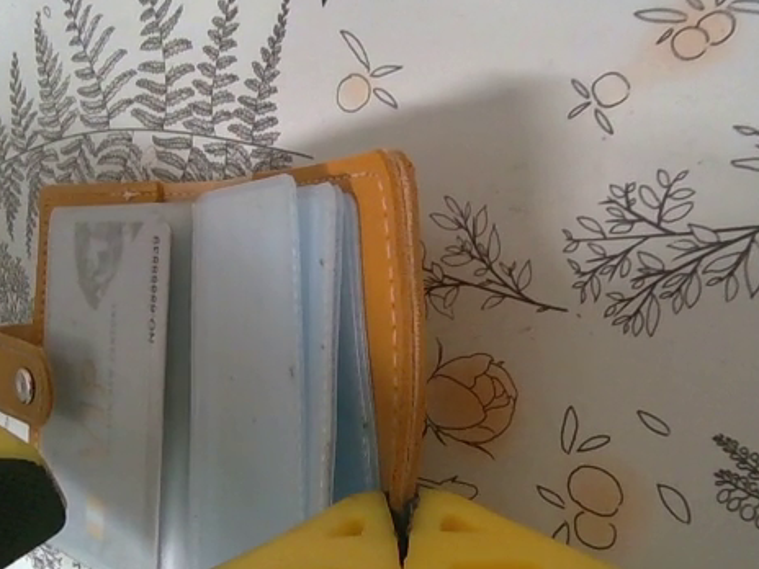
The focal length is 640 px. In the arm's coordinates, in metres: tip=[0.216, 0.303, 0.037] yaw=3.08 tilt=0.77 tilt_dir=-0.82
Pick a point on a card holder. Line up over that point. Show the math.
Card holder: at (396, 285)
Going straight down, the gripper lands at: (480, 490)
Error right in the picture ~ 0.003 m
Error up in the picture ~ 0.035 m
Picture right, in the arm's axes = (cos(yaw), sin(yaw)) = (cos(3.08), sin(3.08)) = (-0.998, 0.062)
Picture up, in the arm's axes = (-sin(yaw), cos(yaw)) = (-0.062, -0.998)
Move = error right * picture right + error up * picture up = 0.003 * (-0.998, 0.062) + 0.035 * (-0.062, -0.998) = (-0.005, -0.035) m
Goal = tip + move = (0.216, 0.303) + (-0.005, -0.035) = (0.211, 0.268) m
Distance to move = sqrt((-0.005)**2 + (-0.035)**2) = 0.035 m
Lined up before the move (within 0.02 m)? 0.035 >= 0.02, so no
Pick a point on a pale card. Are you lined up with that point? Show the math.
Pale card: at (107, 383)
Going straight down, the gripper lands at: (480, 490)
Error right in the picture ~ -0.077 m
Error up in the picture ~ 0.018 m
Picture right, in the arm's axes = (cos(yaw), sin(yaw)) = (cos(3.08), sin(3.08)) = (-0.998, 0.062)
Picture up, in the arm's axes = (-sin(yaw), cos(yaw)) = (-0.062, -0.998)
Move = error right * picture right + error up * picture up = -0.077 * (-0.998, 0.062) + 0.018 * (-0.062, -0.998) = (0.076, -0.023) m
Goal = tip + move = (0.216, 0.303) + (0.076, -0.023) = (0.292, 0.280) m
Distance to move = sqrt(0.076**2 + (-0.023)**2) = 0.079 m
Lined up (within 0.02 m)? 0.079 >= 0.02, so no
